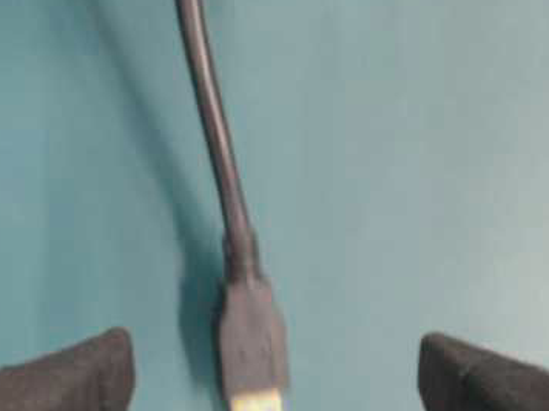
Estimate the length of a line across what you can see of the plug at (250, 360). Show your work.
Actual size ≈ 1.6 cm
Opposite edges: (221, 363), (286, 357)
Size in pixels = √((286 − 221)² + (363 − 357)²) = 65 px
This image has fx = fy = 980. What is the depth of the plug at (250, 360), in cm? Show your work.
Depth = focal length × actual size / size in pixels = 980 × 1.6 / 65 = 24.1 cm
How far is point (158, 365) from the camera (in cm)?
23.5
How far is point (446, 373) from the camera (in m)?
0.135
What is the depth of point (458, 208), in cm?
24.6
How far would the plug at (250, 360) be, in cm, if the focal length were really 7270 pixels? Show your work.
Depth = focal length × actual size / size in pixels = 7270 × 1.6 / 65 = 179.0 cm
